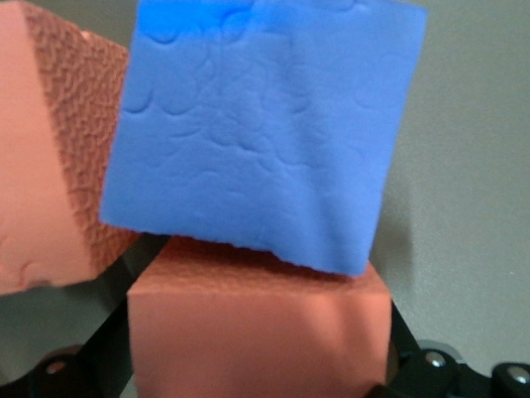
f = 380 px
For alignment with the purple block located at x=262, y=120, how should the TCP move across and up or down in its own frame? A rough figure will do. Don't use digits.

one centimetre right / eight centimetres up

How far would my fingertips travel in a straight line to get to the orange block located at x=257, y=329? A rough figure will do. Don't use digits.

eight centimetres

